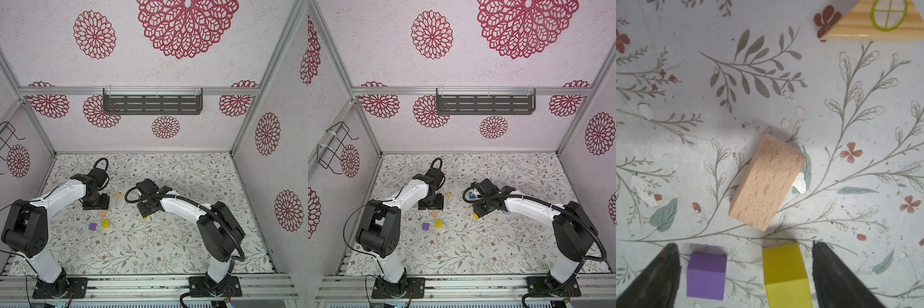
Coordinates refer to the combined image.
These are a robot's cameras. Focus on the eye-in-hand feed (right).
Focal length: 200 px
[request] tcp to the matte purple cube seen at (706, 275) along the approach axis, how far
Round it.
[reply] 3 centimeters
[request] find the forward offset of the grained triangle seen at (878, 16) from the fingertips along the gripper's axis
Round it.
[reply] 6 centimeters
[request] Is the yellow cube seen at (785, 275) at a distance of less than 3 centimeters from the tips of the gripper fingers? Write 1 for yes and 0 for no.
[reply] 0
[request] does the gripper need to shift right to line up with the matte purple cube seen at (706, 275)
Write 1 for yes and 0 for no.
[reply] 0
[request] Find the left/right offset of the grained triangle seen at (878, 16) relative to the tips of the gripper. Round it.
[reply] 7 centimeters right
